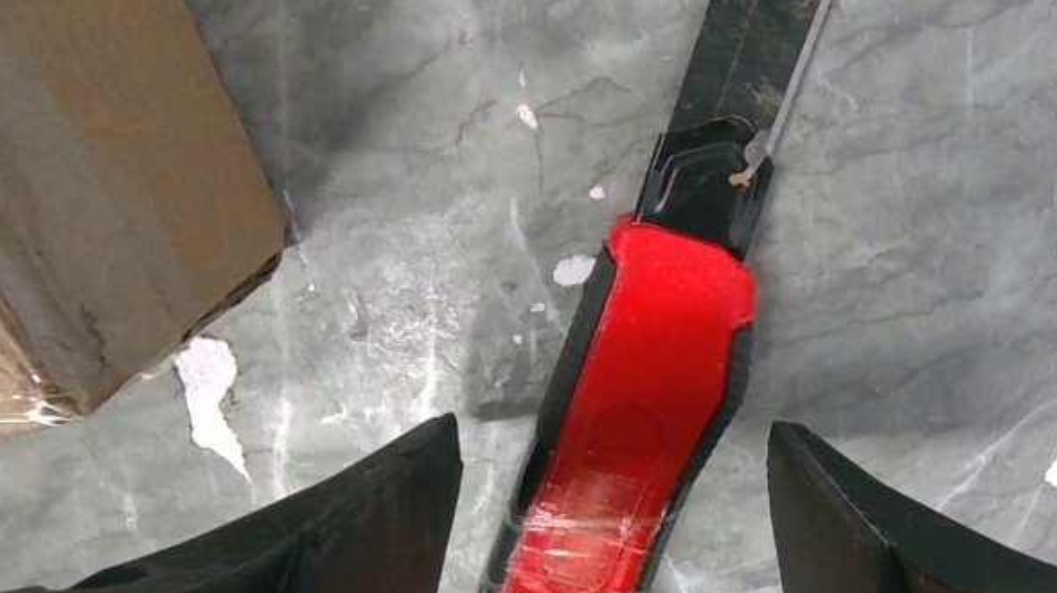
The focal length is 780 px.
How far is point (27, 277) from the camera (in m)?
0.085
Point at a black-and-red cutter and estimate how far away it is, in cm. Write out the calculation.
Pixel: (649, 378)
Endpoints: (568, 333), (742, 391)
Size in the image = √((742 - 568)² + (391 - 333)²) = 183 px
Physical size ≈ 3.2 cm
Distance = focal length · physical size / size in the image = 780 · 3.2 / 183 = 13.6 cm
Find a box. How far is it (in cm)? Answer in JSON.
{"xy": [78, 211], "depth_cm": 9.4}
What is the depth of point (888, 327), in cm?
14.5
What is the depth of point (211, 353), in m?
0.157
